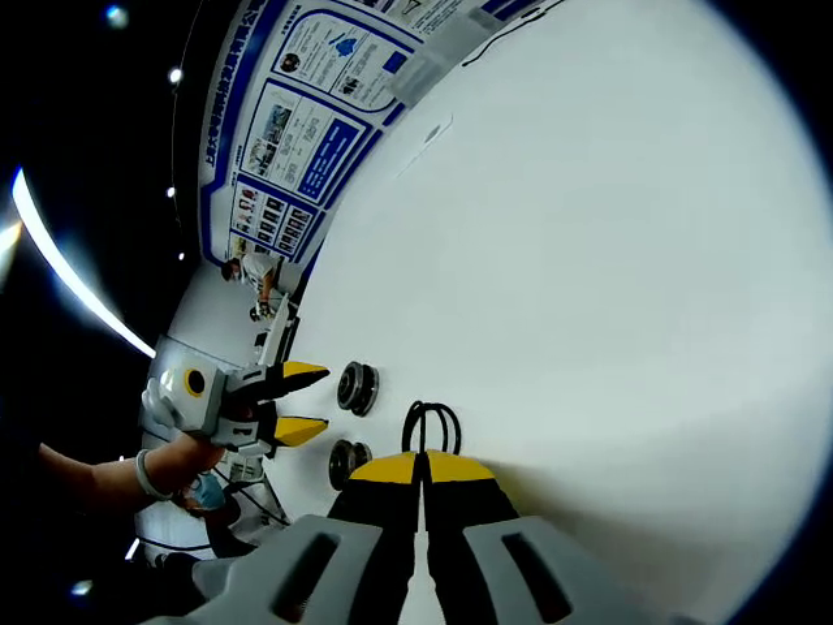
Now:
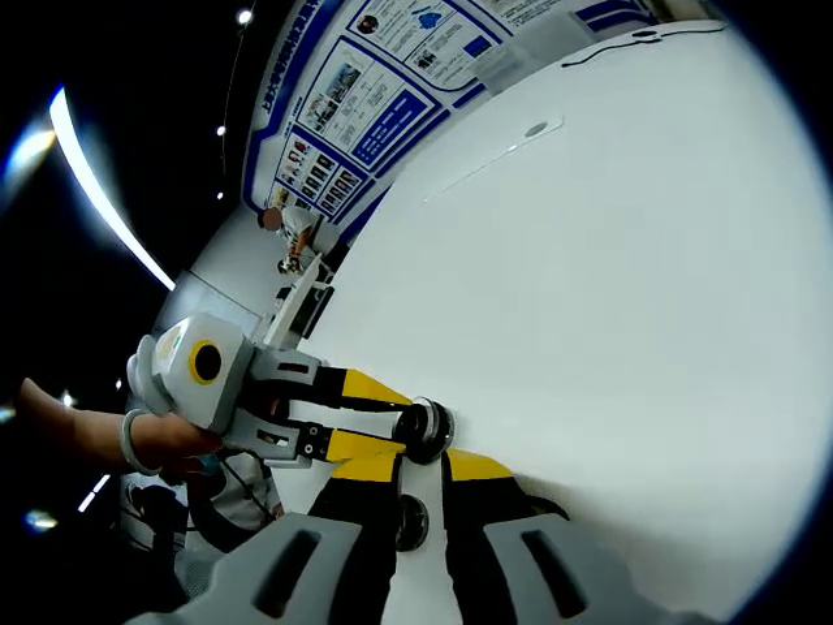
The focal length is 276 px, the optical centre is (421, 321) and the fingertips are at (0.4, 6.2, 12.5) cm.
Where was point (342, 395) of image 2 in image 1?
[283, 378]
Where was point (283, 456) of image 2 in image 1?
[248, 442]
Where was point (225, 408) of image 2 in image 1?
[212, 415]
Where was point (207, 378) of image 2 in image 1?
[197, 391]
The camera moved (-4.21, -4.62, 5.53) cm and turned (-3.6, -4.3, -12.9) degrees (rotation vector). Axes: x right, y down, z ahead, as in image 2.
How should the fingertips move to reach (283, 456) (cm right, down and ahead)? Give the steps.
Same point in image 1: (248, 442)
Lens distortion: too large to triangulate
Depth: about 14.5 cm
Right of the camera: about -8.8 cm
Down from the camera: about 8.6 cm
From the fingertips = (right, down, depth) - fingertips = (-8.8, 8.6, 14.5) - (0.4, 6.2, 12.5) = (-9.2, 2.4, 2.0) cm
If I closed now, would that point be between the fingertips? no
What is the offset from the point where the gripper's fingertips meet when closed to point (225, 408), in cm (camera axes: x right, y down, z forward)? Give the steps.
Same point in image 1: (212, 415)
Lens distortion: too large to triangulate
Depth: about 14.5 cm
Right of the camera: about -13.2 cm
Down from the camera: about 5.8 cm
From the fingertips = (right, down, depth) - fingertips = (-13.2, 5.8, 14.5) - (0.4, 6.2, 12.5) = (-13.6, -0.4, 2.0) cm
If I closed now, would that point be between the fingertips? no
